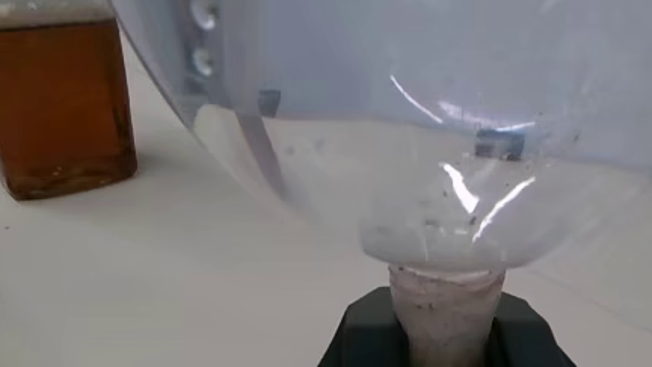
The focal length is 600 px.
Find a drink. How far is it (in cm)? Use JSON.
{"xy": [64, 74], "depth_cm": 24.0}
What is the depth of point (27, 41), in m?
0.23
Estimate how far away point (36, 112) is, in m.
0.24
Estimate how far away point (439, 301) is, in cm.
7.0
